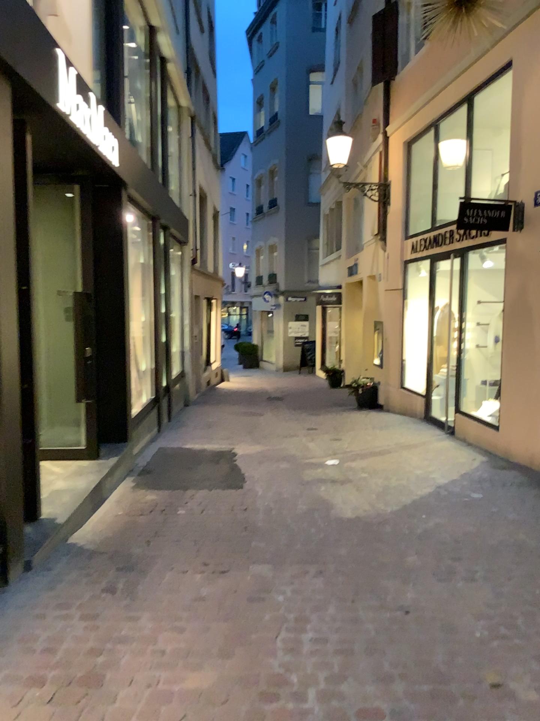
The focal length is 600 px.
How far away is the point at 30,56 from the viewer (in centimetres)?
323

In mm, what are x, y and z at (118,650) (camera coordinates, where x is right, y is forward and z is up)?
(-640, 2549, -1264)

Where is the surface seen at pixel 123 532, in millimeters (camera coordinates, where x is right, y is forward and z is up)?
(-1002, 4145, -1240)

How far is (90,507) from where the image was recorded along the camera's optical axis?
179 inches

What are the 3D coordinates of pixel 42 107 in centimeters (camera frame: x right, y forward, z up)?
(-135, 357, 146)

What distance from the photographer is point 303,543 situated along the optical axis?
3.99 meters

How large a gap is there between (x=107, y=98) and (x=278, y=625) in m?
4.09

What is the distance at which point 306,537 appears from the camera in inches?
162

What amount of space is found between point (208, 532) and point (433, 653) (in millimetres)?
1970

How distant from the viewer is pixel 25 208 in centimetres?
326

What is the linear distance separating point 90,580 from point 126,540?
2.29 feet

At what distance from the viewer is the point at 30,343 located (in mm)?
3338

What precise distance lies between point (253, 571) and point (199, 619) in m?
0.67

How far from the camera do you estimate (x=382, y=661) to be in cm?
251

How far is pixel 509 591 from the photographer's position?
317cm

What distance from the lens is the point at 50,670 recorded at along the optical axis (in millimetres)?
2408
